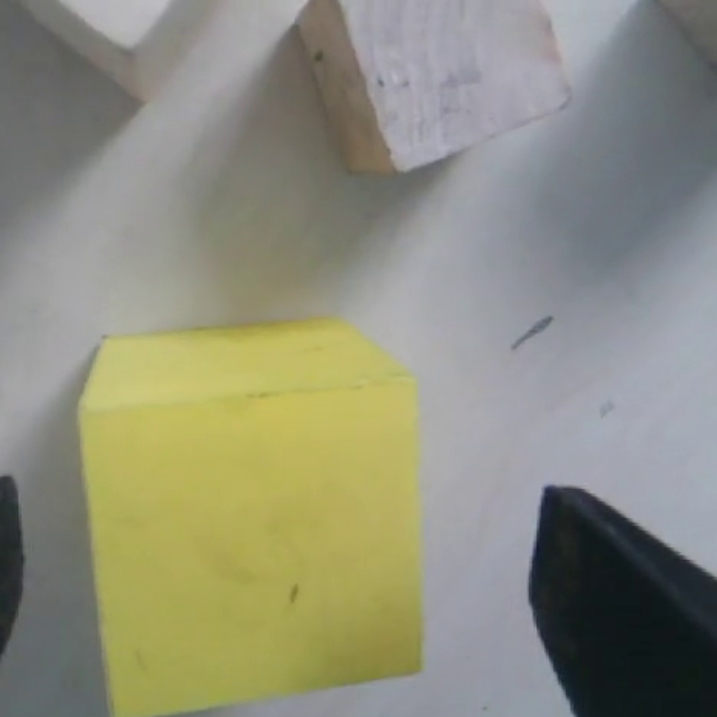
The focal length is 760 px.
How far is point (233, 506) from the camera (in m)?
0.131
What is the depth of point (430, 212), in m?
0.189
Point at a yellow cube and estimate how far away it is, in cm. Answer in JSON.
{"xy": [253, 540], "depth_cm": 13.2}
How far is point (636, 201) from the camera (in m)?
0.197
